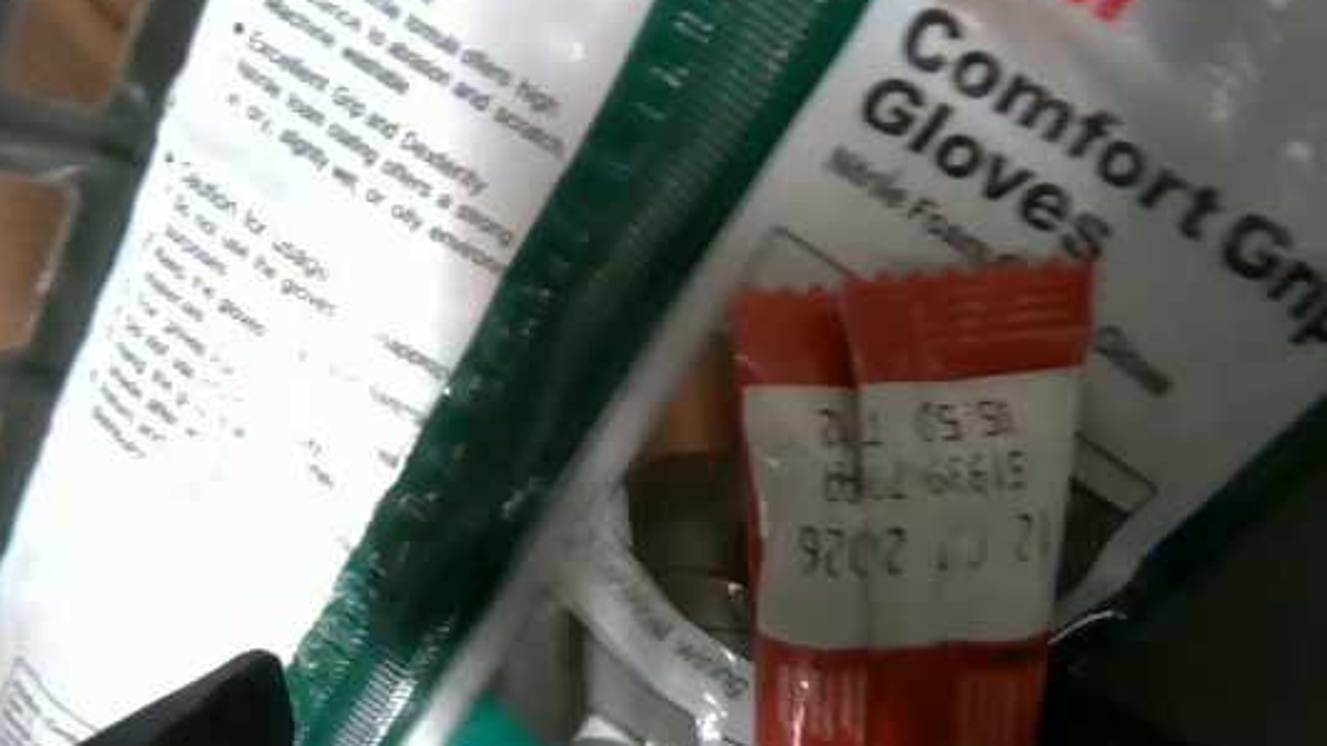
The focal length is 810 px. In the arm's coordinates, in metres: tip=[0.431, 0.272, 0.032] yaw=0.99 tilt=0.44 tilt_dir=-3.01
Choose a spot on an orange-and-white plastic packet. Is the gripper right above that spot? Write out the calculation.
Orange-and-white plastic packet: at (909, 462)
Spot straight below the gripper: (641, 678)
Offset right in the image ≈ 0.030 m
Offset up in the image ≈ 0.031 m
Image right, in the arm's axes = (cos(yaw), sin(yaw)) = (cos(0.99), sin(0.99)) = (0.549, 0.836)
Image up, in the arm's axes = (-sin(yaw), cos(yaw)) = (-0.836, 0.549)
Move = offset right * image right + offset up * image up = 0.030 * (0.549, 0.836) + 0.031 * (-0.836, 0.549) = (-0.009, 0.042) m
New position = tip + move = (0.431, 0.272) + (-0.009, 0.042) = (0.422, 0.314) m
Length of the move = sqrt((-0.009)^2 + 0.042^2) = 0.043 m
Lined up (within 0.02 m)? 0.043 >= 0.02, so no
